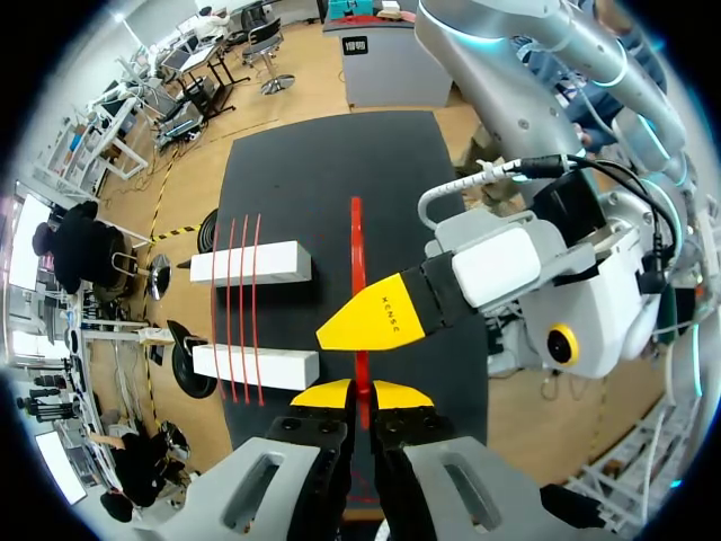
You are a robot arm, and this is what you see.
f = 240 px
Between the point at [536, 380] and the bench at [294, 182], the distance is 1703 mm.
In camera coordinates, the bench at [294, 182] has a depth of 596 mm.
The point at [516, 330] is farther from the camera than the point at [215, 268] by 620 mm.
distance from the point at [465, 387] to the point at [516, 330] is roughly 807 mm
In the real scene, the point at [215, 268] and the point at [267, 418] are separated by 385 mm, point to point.
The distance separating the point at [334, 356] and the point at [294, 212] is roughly 369 mm.
